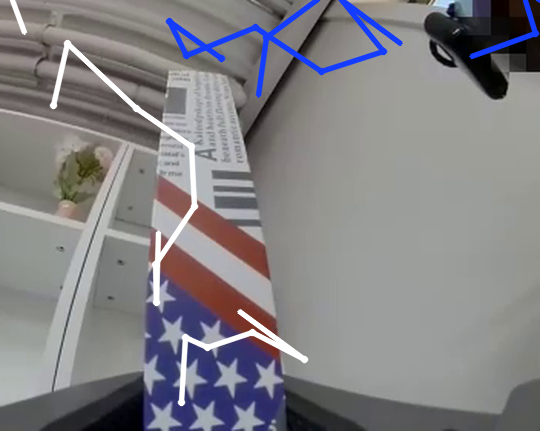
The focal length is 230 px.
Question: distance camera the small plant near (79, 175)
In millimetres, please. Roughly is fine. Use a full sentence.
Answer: In camera coordinates, the small plant near (79, 175) has a depth of 370 millimetres.

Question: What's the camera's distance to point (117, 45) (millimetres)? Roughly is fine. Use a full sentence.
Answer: The camera sees point (117, 45) at a depth of 814 millimetres.

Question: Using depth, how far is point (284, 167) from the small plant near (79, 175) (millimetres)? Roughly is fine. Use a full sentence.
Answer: distance from point (284, 167) to the small plant near (79, 175) is roughly 887 millimetres

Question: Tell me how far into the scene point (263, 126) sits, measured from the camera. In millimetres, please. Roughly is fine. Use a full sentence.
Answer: Relative to the camera, point (263, 126) sits at a depth of 1407 millimetres.

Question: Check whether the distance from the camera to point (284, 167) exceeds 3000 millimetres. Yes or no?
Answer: no

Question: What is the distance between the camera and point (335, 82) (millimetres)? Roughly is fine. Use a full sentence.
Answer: The z-distance from the camera to point (335, 82) is 1014 millimetres.

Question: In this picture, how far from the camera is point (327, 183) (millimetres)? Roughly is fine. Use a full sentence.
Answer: Seen from the camera, point (327, 183) lies at a depth of 887 millimetres.

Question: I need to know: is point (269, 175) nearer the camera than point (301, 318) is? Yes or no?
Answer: no

